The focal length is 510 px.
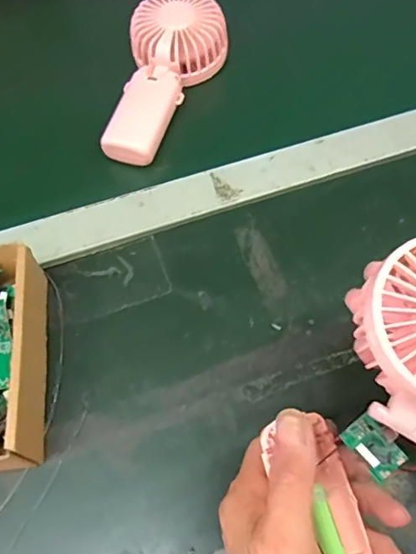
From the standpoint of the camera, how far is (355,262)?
391 millimetres

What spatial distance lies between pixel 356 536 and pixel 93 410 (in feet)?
0.581

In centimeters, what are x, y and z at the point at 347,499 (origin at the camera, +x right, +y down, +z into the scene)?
(7.7, 12.2, 27.6)

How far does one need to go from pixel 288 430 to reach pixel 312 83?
2.079 ft

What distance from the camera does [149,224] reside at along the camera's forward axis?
1.343 ft

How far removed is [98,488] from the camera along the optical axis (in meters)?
0.315

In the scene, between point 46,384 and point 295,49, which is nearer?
point 46,384

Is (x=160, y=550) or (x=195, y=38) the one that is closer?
(x=160, y=550)

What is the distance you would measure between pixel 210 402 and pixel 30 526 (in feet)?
0.436

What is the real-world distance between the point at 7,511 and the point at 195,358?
0.150 metres

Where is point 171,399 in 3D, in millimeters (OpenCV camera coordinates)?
(-25, 83, 345)

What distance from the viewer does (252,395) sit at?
34.4 centimetres

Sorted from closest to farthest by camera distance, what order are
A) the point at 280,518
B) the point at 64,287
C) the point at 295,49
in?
the point at 280,518
the point at 64,287
the point at 295,49

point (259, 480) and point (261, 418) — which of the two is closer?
point (259, 480)

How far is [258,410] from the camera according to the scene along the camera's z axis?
340 mm

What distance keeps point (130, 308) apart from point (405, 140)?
27.2cm

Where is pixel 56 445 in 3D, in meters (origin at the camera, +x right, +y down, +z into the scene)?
(-0.098, 0.109, 0.328)

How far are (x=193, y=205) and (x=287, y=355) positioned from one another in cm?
14.4

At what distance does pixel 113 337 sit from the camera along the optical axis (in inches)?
14.40

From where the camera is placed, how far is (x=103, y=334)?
366mm

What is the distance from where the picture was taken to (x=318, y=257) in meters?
0.394

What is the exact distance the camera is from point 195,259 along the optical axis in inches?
15.41

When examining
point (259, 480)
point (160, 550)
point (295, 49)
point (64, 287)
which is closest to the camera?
point (259, 480)
